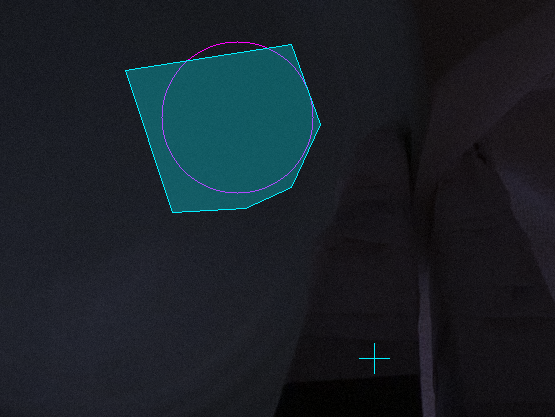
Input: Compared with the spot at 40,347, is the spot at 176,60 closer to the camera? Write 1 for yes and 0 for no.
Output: 1
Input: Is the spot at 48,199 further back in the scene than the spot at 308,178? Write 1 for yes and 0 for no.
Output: 1
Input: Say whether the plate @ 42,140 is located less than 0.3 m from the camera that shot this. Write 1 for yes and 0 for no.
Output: 1
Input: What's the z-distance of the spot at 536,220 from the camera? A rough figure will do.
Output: Approximately 0.13 m.
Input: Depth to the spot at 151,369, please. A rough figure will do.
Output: Approximately 0.17 m.
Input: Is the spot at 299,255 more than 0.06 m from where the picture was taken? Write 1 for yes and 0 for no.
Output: 1
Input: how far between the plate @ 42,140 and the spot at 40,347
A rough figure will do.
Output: Approximately 0.06 m.
